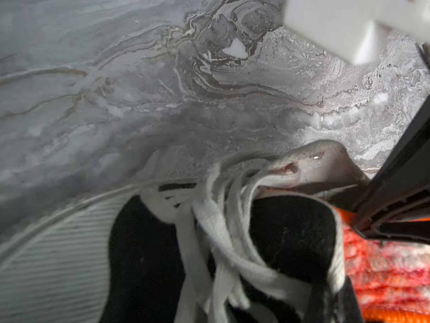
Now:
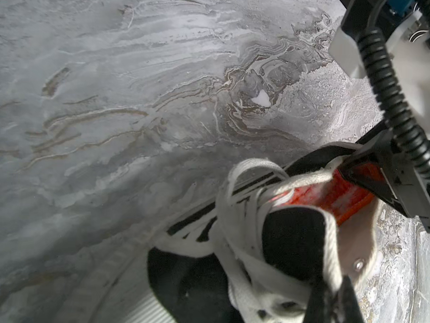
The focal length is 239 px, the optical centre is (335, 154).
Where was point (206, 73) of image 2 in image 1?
[160, 22]
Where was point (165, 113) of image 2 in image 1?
[111, 71]
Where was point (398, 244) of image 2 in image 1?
hidden
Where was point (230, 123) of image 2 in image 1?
[197, 79]
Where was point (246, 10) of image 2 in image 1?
out of view
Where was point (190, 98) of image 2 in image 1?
[142, 52]
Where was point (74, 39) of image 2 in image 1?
out of view
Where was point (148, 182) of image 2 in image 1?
[95, 154]
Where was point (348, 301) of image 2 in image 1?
on the gripper
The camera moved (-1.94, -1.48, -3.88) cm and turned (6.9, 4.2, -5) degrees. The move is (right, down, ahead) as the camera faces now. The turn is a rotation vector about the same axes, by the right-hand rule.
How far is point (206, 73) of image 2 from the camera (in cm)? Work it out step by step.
Match in image 1: (160, 22)
Lens distortion: small, but non-square pixels can throw off triangulation
Estimated depth ≈ 22.2 cm
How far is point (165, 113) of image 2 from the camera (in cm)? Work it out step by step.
Match in image 1: (111, 71)
Lens distortion: small, but non-square pixels can throw off triangulation
Estimated depth ≈ 18.9 cm
